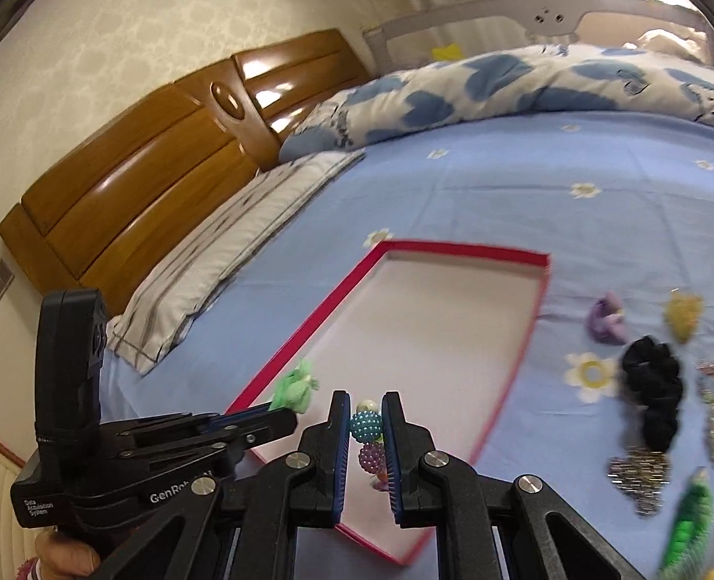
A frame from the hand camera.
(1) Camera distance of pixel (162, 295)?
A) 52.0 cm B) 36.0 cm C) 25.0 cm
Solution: A)
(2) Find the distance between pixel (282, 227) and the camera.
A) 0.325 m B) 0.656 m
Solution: B)
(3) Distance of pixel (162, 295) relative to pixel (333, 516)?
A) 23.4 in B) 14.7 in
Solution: A)
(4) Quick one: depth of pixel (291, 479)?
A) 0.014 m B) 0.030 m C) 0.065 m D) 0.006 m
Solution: C)
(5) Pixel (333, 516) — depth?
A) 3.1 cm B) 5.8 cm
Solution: B)
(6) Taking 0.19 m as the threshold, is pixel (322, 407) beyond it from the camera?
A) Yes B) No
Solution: A)
